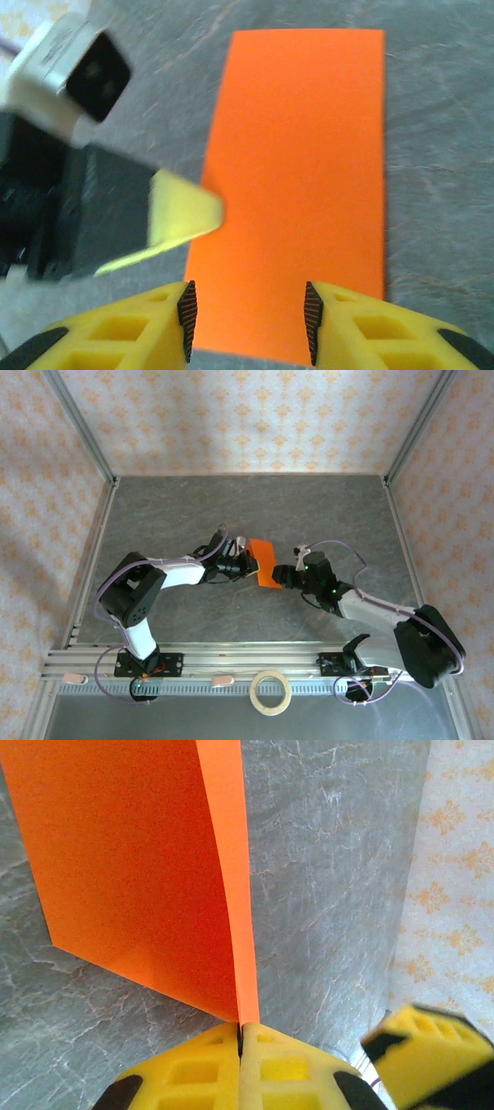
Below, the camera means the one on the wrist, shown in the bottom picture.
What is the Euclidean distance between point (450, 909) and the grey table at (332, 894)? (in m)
Roughly 0.415 m.
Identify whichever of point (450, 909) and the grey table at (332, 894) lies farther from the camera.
Point (450, 909).
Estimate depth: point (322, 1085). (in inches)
Roughly 2.3 in.
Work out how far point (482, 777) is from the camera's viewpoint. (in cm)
Roughly 49.5 cm.
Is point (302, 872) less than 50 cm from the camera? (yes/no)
Yes.
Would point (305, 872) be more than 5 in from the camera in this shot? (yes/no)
Yes.
